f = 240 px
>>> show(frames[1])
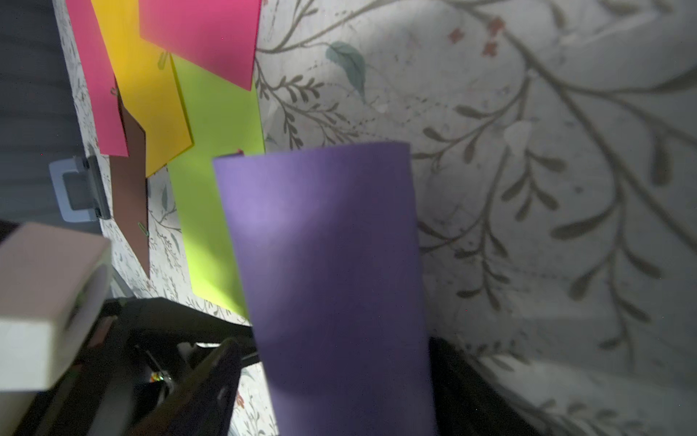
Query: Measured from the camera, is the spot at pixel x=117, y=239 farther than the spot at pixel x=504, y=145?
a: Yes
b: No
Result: a
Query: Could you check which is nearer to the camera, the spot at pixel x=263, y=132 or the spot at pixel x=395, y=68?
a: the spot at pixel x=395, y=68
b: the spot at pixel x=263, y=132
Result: a
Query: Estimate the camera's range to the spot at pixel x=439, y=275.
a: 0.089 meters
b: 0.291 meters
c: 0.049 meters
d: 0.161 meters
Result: a
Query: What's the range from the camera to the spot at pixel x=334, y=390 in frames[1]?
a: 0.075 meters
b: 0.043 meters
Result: a
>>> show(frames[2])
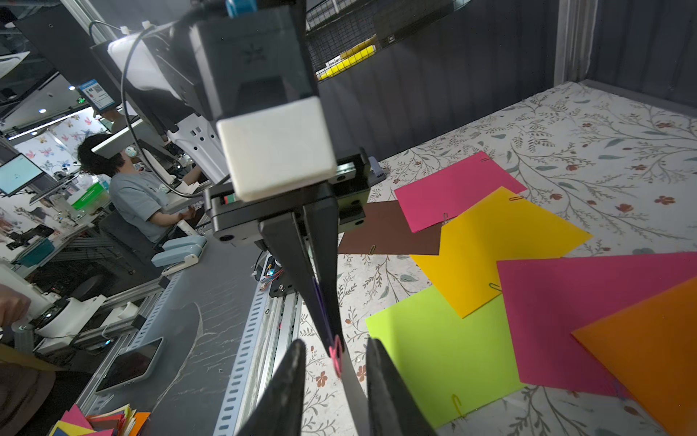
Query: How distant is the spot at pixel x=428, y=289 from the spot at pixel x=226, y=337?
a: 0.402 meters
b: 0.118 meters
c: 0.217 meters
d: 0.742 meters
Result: a
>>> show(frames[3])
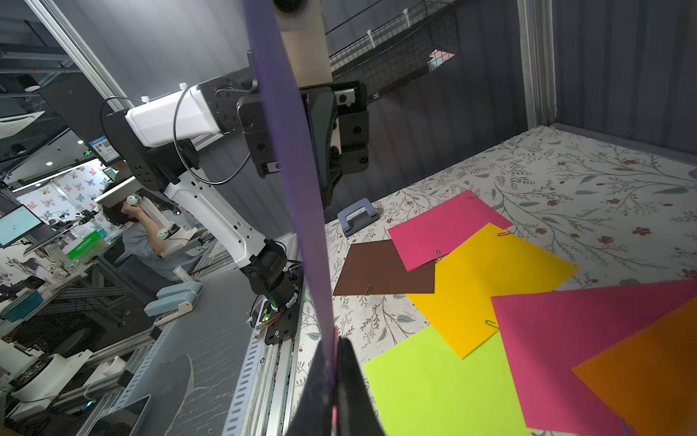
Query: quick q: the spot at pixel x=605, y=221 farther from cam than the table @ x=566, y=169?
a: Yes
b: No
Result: b
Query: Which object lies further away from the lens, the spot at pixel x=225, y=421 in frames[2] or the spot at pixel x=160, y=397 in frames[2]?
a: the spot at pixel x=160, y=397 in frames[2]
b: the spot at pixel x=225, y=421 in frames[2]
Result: a
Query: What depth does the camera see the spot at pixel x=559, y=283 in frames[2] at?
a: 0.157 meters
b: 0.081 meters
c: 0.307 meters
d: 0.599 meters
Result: c
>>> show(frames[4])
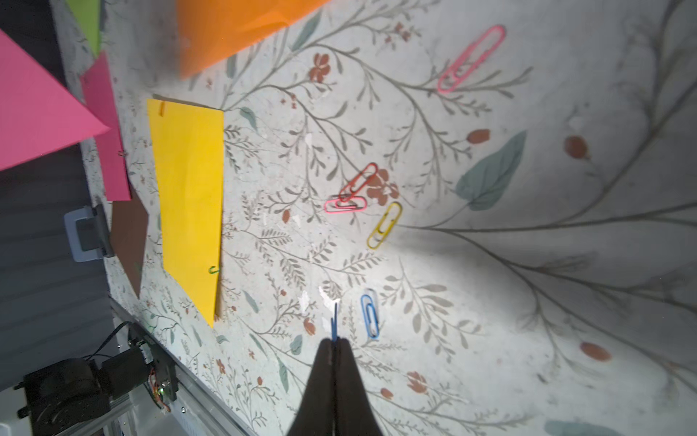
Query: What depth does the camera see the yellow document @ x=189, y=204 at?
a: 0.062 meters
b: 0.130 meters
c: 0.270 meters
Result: c
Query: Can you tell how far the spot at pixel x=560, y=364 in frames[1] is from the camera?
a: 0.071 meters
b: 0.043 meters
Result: a
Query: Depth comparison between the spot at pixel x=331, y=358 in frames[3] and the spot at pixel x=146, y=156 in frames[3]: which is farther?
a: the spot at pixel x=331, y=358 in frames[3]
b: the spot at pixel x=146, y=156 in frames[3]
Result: b
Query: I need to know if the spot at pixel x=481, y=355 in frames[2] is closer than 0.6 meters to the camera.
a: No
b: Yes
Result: b
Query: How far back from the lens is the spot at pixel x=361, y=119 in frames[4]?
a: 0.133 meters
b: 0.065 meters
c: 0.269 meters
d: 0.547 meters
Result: a
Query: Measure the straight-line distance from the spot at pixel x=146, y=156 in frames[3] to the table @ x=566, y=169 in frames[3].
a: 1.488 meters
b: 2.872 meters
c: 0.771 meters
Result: c
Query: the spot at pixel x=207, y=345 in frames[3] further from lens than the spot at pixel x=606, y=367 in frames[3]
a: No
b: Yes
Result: b
